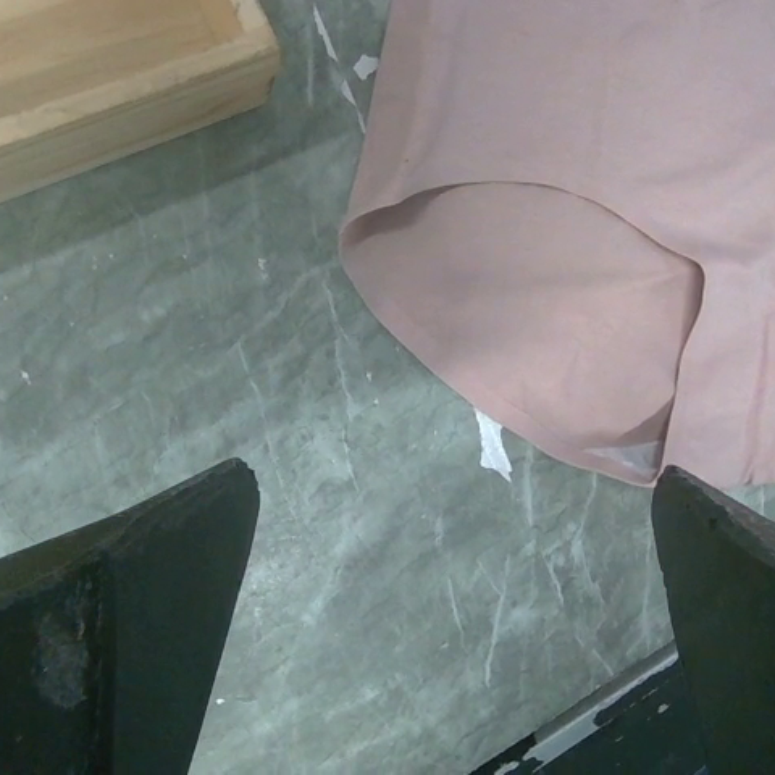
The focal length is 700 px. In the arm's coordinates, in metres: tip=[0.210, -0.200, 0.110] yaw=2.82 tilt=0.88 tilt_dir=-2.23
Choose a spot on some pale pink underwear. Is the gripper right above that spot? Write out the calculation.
Pale pink underwear: pixel (693, 230)
Going straight down, the gripper lands at: (354, 422)
Gap right in the picture ≈ 0.135 m
Gap up in the picture ≈ 0.075 m
Picture right, in the arm's axes = (cos(yaw), sin(yaw)) = (cos(2.82), sin(2.82)) = (-0.949, 0.316)
Picture up, in the arm's axes = (-sin(yaw), cos(yaw)) = (-0.316, -0.949)
Move = gap right × picture right + gap up × picture up = 0.135 × (-0.949, 0.316) + 0.075 × (-0.316, -0.949) = (-0.152, -0.029) m
New position = tip + move = (0.210, -0.200) + (-0.152, -0.029) = (0.058, -0.229) m
Length of the move = √((-0.152)² + (-0.029)²) = 0.155 m
Lined up (within 0.02 m)? 0.155 ≥ 0.02, so no
